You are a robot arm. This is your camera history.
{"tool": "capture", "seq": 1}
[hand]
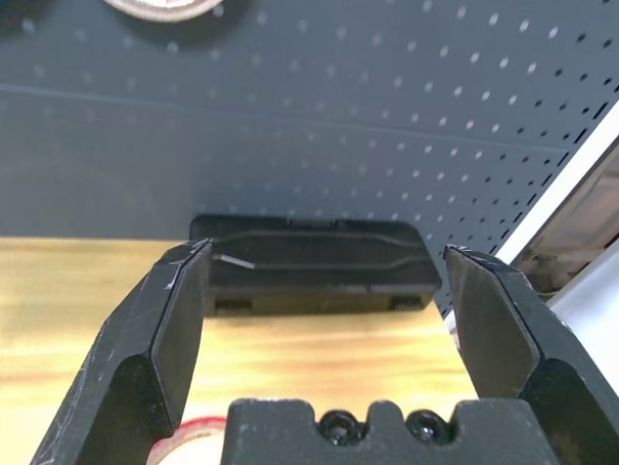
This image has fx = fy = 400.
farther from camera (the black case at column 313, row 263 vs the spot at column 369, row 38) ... The black case at column 313, row 263.
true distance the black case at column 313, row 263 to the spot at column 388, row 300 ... 74 mm.
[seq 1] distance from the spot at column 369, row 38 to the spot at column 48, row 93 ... 204 mm.
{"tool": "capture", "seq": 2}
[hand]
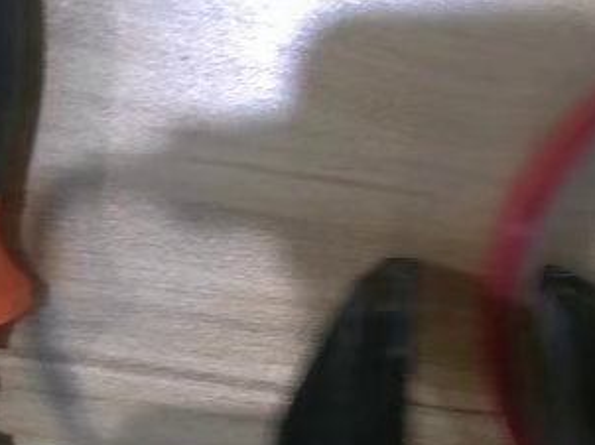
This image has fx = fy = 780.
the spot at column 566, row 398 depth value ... 93 mm.
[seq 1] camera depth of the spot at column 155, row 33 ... 233 mm.
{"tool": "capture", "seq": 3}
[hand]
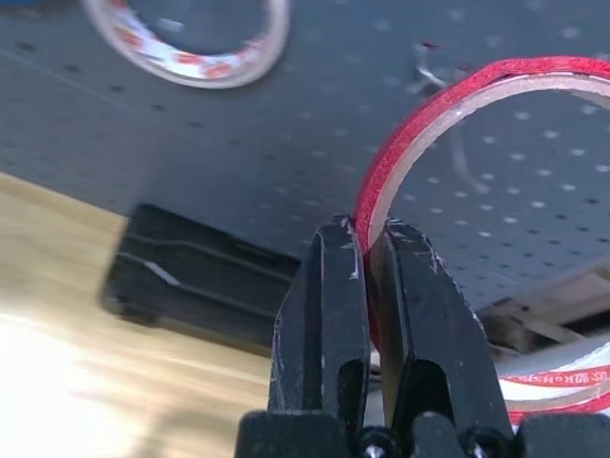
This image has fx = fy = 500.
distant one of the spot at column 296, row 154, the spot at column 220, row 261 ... The spot at column 220, row 261.
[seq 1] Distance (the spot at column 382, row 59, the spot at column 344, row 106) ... 39 mm.
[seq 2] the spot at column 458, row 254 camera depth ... 124 mm.
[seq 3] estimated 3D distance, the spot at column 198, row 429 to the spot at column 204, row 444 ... 12 mm.
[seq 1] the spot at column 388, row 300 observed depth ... 341 mm.
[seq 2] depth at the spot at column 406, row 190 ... 123 mm.
